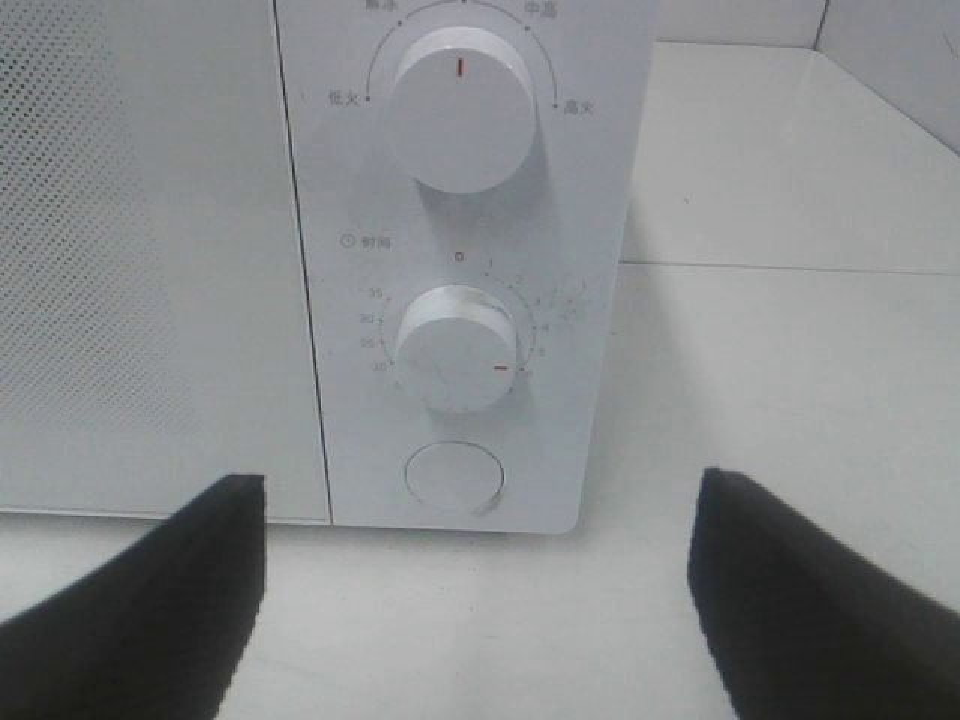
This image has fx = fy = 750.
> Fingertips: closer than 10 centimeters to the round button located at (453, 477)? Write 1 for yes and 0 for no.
0
